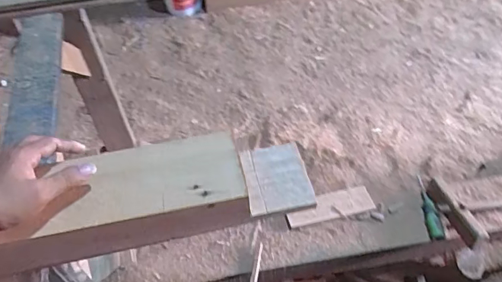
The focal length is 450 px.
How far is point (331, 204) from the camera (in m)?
1.103
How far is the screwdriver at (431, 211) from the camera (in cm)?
107.4
